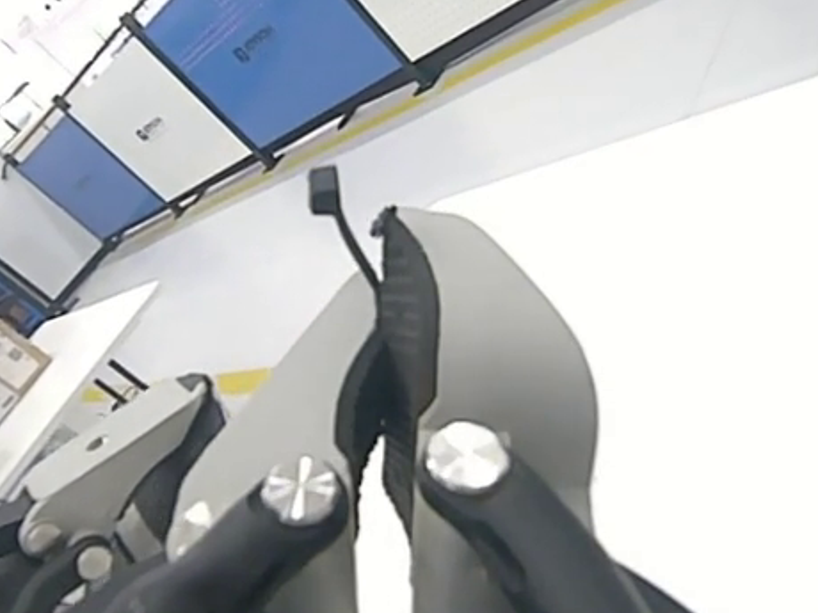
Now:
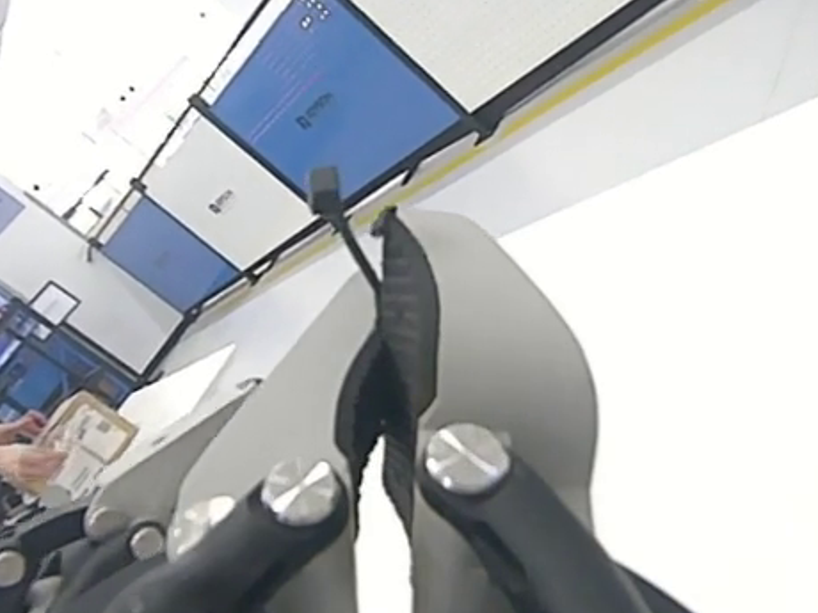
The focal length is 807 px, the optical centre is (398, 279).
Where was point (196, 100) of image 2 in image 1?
[128, 19]
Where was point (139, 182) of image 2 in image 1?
[62, 99]
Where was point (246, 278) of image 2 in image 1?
[171, 209]
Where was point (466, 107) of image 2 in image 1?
[409, 56]
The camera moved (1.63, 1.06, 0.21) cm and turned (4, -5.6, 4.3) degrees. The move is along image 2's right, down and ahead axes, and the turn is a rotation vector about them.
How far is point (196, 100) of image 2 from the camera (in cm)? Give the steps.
Match in image 1: (128, 19)
Lens distortion: small
Without the rotation = (128, 19) rotated by (-4, 5.6, -4.3) degrees = (202, 103)
Disparity in x = 202 − 196 = 6 px, too small to triangulate
Estimated depth ≈ 382.8 cm
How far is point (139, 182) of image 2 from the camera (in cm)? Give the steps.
Match in image 1: (62, 99)
Lens distortion: small
Without the rotation = (62, 99) rotated by (-4, 5.6, -4.3) degrees = (145, 184)
Disparity in x = 145 − 139 = 6 px, too small to triangulate
Estimated depth ≈ 456.0 cm
